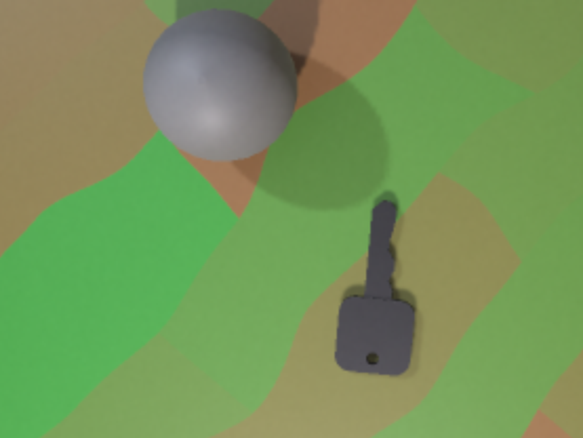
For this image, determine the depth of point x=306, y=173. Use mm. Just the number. 269
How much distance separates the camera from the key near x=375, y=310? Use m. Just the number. 0.266
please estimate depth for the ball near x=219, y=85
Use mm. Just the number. 228
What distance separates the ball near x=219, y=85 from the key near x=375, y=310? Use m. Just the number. 0.086
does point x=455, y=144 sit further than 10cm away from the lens Yes.
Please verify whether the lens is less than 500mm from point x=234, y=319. Yes.
